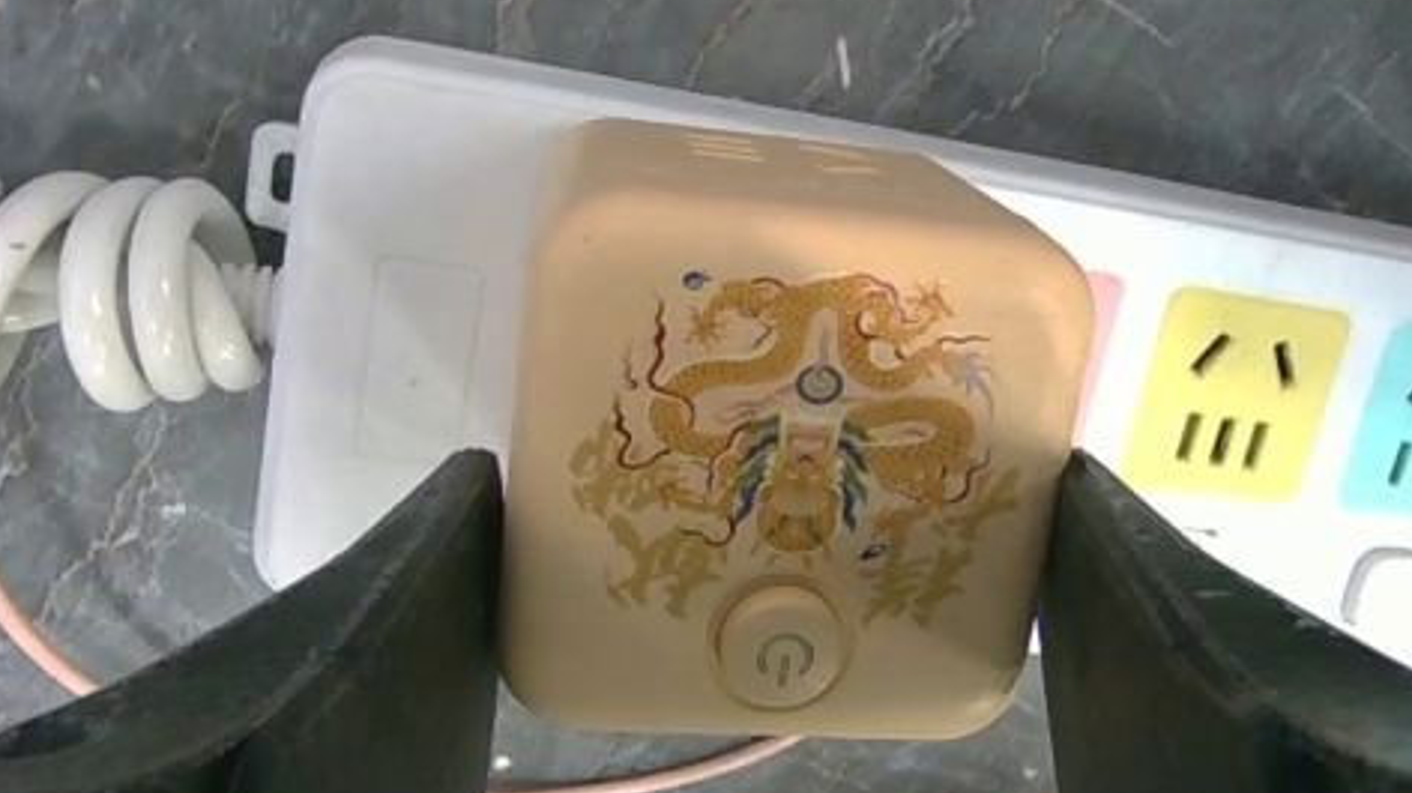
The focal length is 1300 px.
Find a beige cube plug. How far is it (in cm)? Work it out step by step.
Pixel: (806, 339)
Edge pixels: (515, 411), (1056, 477)
Span in the image = √((1056 − 515)² + (477 − 411)²) = 545 px
Real span ≈ 5.4 cm
Distance = focal length × real span ÷ span in the image = 1300 × 5.4 ÷ 545 = 12.9 cm
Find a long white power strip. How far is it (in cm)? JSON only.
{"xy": [1359, 378], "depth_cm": 21.1}
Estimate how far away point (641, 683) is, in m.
0.13
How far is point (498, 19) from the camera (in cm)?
19.4
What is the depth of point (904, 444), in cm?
12.6
